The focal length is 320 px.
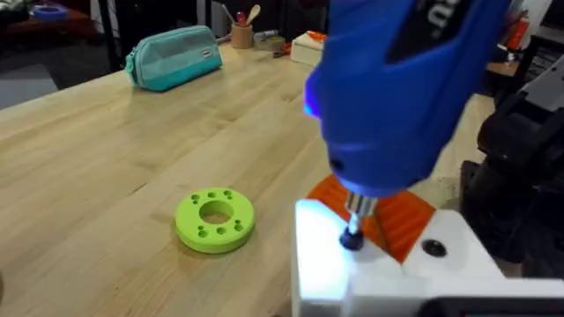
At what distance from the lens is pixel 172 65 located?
606 millimetres

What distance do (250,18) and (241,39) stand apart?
6.1 cm

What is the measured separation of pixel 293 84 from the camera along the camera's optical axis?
71.2 cm

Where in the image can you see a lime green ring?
(214,219)

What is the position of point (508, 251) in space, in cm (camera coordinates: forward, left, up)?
(37.1, -26.5, -10.4)

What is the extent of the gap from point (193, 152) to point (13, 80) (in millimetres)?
1367

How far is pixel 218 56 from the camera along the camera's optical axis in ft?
2.31

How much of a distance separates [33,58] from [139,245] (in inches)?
103.29

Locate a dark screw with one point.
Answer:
(353, 239)

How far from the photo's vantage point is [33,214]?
0.35 metres

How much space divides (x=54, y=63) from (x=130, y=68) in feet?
7.13

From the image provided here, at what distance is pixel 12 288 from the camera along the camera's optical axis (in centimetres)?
28.2

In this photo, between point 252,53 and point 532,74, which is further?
point 532,74

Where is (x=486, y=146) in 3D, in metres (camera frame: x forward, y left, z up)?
(0.376, -0.242, 0.018)

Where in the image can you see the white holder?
(387, 273)

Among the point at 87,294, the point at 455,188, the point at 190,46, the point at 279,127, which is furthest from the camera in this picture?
the point at 190,46

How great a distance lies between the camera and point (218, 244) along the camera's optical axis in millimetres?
325

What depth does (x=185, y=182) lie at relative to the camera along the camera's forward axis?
41.7 cm

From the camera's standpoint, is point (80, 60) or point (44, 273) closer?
point (44, 273)

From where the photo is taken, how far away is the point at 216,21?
6.957ft
